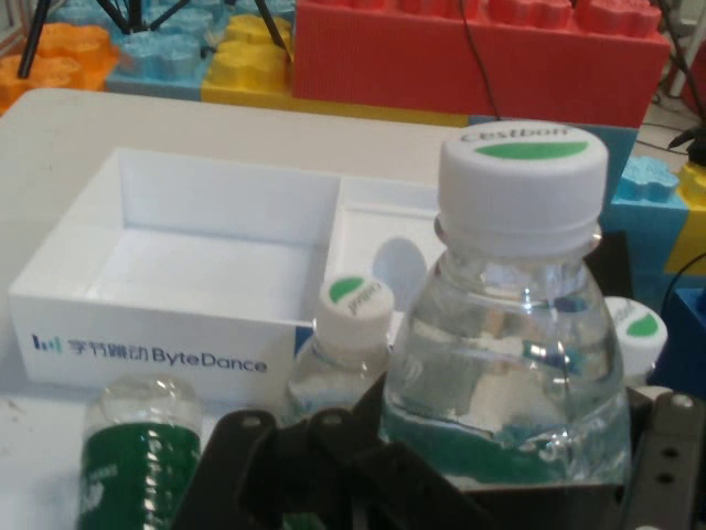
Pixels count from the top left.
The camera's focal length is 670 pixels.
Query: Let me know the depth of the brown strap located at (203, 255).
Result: I can't find the brown strap in this picture.
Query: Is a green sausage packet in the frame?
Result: No.
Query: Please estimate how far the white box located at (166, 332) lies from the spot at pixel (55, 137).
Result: About 40.8 cm.
